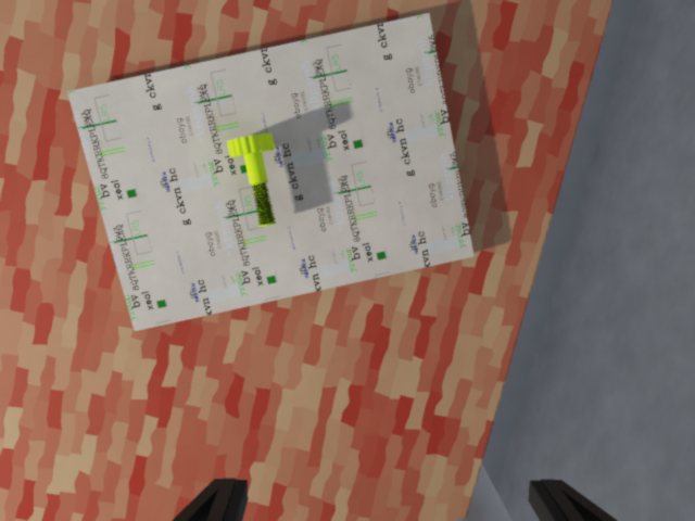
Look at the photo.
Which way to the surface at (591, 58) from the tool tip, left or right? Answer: right
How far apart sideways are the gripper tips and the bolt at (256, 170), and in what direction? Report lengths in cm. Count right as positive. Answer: -5.9
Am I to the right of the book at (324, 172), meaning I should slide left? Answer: yes
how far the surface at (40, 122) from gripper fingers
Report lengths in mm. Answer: 397
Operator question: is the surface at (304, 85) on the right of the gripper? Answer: no
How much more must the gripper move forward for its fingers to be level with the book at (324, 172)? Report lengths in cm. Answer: 31.9
